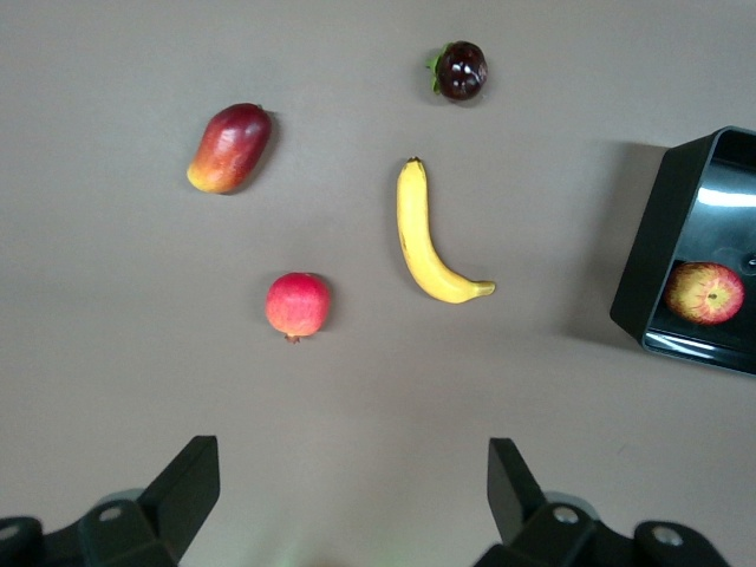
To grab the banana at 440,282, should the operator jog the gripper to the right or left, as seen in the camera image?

Right.

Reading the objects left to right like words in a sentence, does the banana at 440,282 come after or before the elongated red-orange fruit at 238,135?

After.

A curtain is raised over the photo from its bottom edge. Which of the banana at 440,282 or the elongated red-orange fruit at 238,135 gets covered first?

The banana.

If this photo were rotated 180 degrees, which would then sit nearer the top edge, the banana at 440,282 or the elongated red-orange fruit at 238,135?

The banana.

